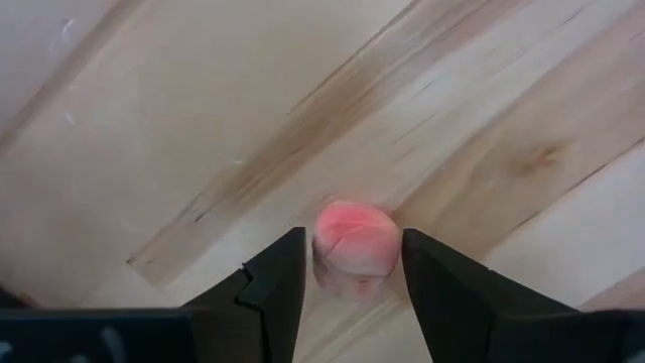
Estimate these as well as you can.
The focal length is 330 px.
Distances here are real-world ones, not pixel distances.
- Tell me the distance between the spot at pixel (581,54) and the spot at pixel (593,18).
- 1.2 cm
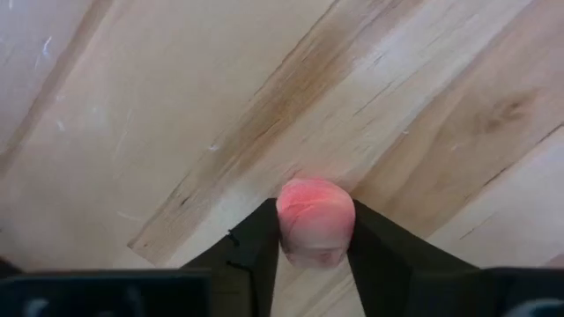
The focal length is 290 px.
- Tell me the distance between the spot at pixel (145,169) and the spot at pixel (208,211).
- 3.4 cm
